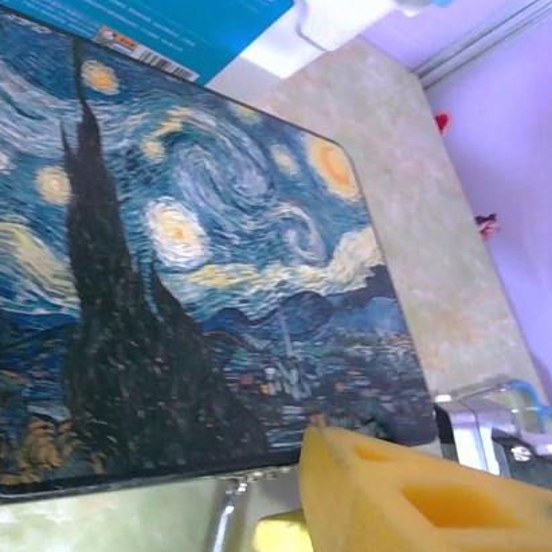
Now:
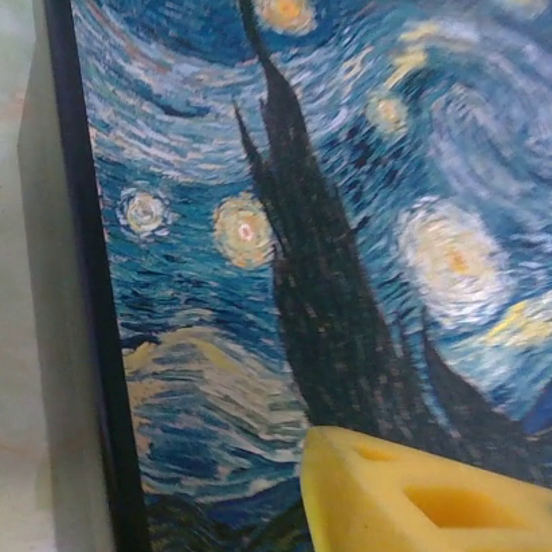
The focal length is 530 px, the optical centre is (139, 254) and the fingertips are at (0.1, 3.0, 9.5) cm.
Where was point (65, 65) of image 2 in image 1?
out of view
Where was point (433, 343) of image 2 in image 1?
[156, 270]
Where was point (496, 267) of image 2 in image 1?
[201, 243]
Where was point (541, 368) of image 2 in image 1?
[218, 301]
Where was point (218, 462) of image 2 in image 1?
[17, 293]
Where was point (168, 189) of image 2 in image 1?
[13, 151]
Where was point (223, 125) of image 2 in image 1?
[52, 128]
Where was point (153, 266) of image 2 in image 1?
out of view
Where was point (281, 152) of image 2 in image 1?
[83, 151]
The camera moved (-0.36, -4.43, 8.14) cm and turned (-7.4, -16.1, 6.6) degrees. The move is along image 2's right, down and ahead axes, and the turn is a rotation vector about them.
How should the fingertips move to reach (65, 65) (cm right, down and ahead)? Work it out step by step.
Same point in image 1: out of view, so can't triangulate
Depth ~ 10.7 cm
Right of the camera = (x - centre x) * depth / focal length = (65 - 139) * 10.7 / 530 = -1.5 cm
Down from the camera = (y - centre y) * depth / focal length = (65 - 254) * 10.7 / 530 = -3.8 cm
From the fingertips = (right, down, depth) - fingertips = (-1.5, -3.8, 10.7) - (0.1, 3.0, 9.5) = (-1.6, -6.8, 1.2) cm
Between the fingers? no
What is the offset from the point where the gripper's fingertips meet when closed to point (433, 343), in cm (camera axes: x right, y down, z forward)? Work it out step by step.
Same point in image 1: (156, 270)
Lens distortion: small
With the camera's turn undone = (156, 270) rotated by (7.4, 16.1, -6.6) degrees = (309, 189)
Shift in y = 189 - 343 = -154 px
Pixels from centre = 189 - 254 = -65 px
Depth = (focal length * move down - pixels from centre * move ahead) / shift = (530 * (-4.43) - (-65) * 8.14) / (-154) = (-2347.9 - (-529.1)) / (-154) = -1818.8 / (-154) = 11.8 cm
Right of the camera = (x - centre x) * depth / focal length = (433 - 139) * 11.8 / 530 = 6.5 cm
Down from the camera = (y - centre y) * depth / focal length = (343 - 254) * 11.8 / 530 = 2.0 cm
From the fingertips = (right, down, depth) - fingertips = (6.5, 2.0, 11.8) - (0.1, 3.0, 9.5) = (6.4, -1.0, 2.3) cm
Between the fingers? no
